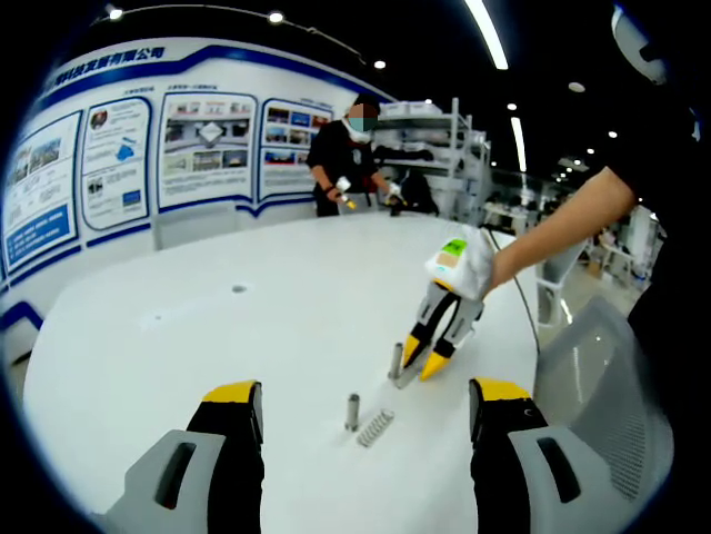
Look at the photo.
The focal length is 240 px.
Prompt: Between point (287, 364) and point (250, 313), which is nearer the lens?
Response: point (287, 364)

Prompt: Let me know whether point (313, 95) is farther from the camera than 90 cm. Answer yes or no.
Response: yes

Prompt: Which of these two is further from the camera: point (373, 320), point (186, 345)?
Response: point (373, 320)

